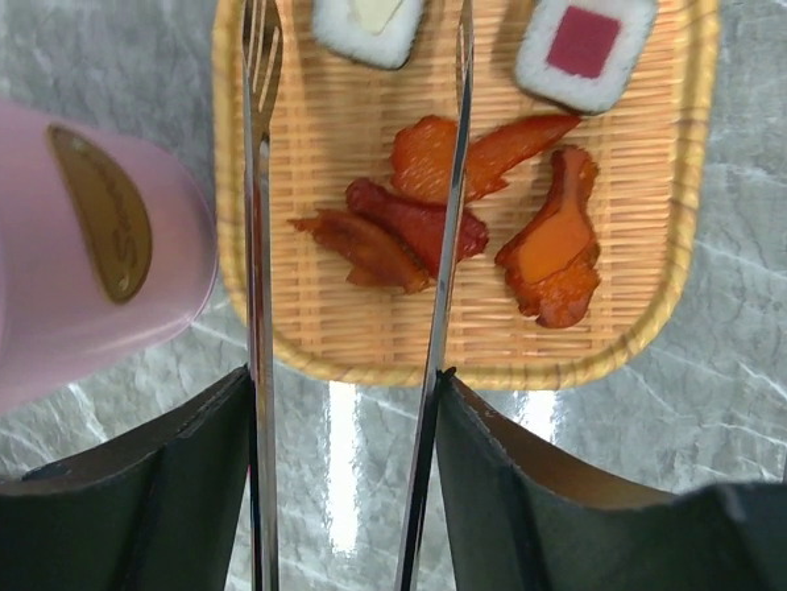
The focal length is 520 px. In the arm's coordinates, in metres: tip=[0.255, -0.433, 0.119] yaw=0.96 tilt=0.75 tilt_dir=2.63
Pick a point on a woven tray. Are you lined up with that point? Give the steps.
Woven tray: pixel (339, 115)
Where the gripper would land, going straight down: (372, 332)
Offset right in the picture ≈ -0.016 m
Offset up in the picture ≈ 0.094 m
Picture right, in the arm's axes = (cos(yaw), sin(yaw)) = (cos(0.96), sin(0.96)) = (0.574, 0.819)
Picture up, in the arm's axes = (-sin(yaw), cos(yaw)) = (-0.819, 0.574)
Move = offset right · picture right + offset up · picture up = -0.016 · (0.574, 0.819) + 0.094 · (-0.819, 0.574) = (-0.086, 0.041) m
Target = tip + move = (0.255, -0.433) + (-0.086, 0.041) = (0.169, -0.392) m
Length of the move = √((-0.086)² + 0.041²) = 0.095 m
Lined up (within 0.02 m)? 0.095 ≥ 0.02, so no
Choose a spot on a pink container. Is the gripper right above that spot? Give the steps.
Pink container: pixel (82, 260)
Where the gripper would land, going straight down: (372, 332)
Offset right in the picture ≈ -0.075 m
Offset up in the picture ≈ 0.033 m
Picture right, in the arm's axes = (cos(yaw), sin(yaw)) = (cos(0.96), sin(0.96)) = (0.574, 0.819)
Picture up, in the arm's axes = (-sin(yaw), cos(yaw)) = (-0.819, 0.574)
Move = offset right · picture right + offset up · picture up = -0.075 · (0.574, 0.819) + 0.033 · (-0.819, 0.574) = (-0.070, -0.042) m
Target = tip + move = (0.255, -0.433) + (-0.070, -0.042) = (0.185, -0.475) m
Length of the move = √((-0.070)² + (-0.042)²) = 0.082 m
Lined up (within 0.02 m)? 0.082 ≥ 0.02, so no
